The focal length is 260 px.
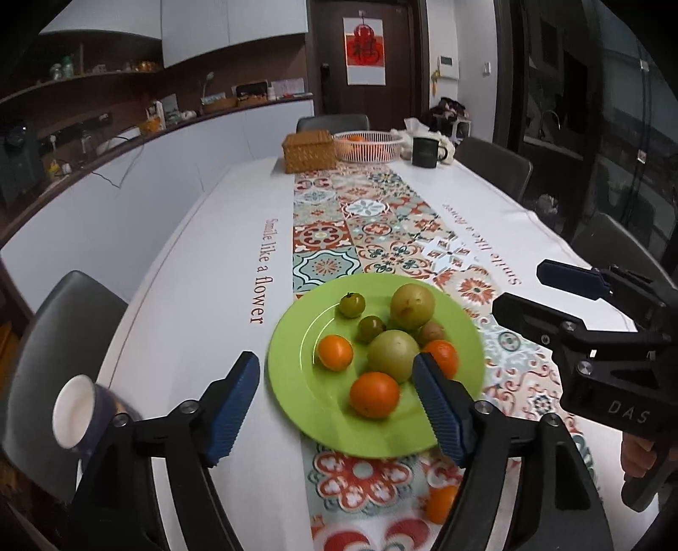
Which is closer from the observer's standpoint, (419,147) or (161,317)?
(161,317)

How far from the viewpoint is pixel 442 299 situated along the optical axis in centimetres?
28.9

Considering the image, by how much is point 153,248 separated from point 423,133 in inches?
50.37

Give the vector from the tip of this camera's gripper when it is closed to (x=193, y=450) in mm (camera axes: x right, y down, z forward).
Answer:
(-41, 12, -75)

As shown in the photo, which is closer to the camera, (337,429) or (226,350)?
(337,429)

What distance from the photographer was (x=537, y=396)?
0.199 metres

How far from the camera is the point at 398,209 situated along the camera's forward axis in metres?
0.508

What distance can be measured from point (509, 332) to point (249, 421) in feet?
1.006

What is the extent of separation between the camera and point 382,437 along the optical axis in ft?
0.601

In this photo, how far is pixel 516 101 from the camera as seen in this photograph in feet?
3.650

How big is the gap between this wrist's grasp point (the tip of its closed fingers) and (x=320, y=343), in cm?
11.4

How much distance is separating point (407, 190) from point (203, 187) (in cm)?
163.0

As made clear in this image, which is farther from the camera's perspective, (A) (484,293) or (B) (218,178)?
(B) (218,178)

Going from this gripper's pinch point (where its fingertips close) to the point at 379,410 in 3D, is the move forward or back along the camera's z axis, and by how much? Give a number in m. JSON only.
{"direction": "forward", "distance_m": 0.060}

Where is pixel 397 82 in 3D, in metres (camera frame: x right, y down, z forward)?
(0.528, -1.763, 1.681)

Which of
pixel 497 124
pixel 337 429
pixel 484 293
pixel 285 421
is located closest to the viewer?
pixel 337 429

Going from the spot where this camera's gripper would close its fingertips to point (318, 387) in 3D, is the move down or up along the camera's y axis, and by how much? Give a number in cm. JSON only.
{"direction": "down", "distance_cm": 5.8}

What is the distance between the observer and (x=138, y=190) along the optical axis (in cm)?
88.7

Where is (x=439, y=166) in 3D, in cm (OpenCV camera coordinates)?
(34.5, -40.6, 75.7)

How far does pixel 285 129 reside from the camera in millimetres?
1511

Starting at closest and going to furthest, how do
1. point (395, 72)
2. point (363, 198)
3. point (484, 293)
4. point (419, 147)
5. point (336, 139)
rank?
point (484, 293)
point (363, 198)
point (419, 147)
point (336, 139)
point (395, 72)

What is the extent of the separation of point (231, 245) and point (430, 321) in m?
0.362

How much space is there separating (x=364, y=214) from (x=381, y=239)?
99 millimetres

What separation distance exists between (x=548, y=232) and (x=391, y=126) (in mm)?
2008

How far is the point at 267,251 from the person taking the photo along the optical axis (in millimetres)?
419

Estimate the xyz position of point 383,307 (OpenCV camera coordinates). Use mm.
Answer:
(56, 22, 303)

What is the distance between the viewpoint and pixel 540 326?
0.092m
